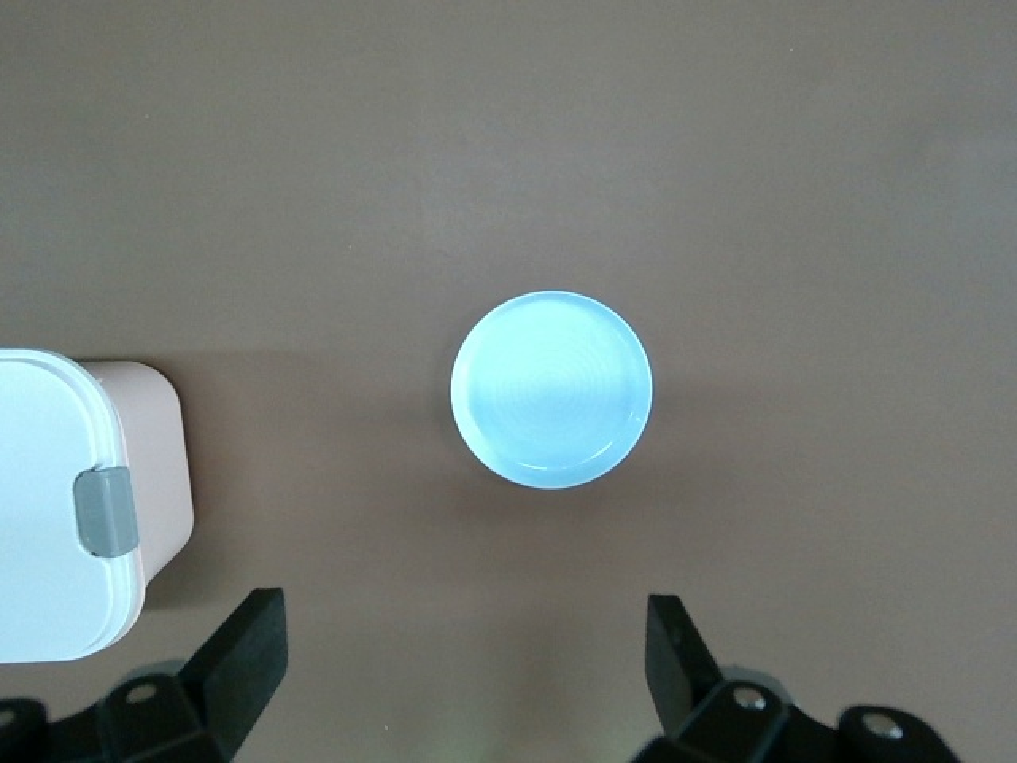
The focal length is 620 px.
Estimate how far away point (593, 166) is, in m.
0.55
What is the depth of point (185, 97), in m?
0.54
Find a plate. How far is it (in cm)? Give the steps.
Pixel: (552, 382)
Opposite edges: (452, 390), (650, 390)
Size in pixels = 650 − 452 = 198 px
Physical size ≈ 18.5 cm
Depth = focal length × physical size ÷ size in pixels = 620 × 18.5 ÷ 198 = 57.9 cm
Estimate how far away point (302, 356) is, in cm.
58.1
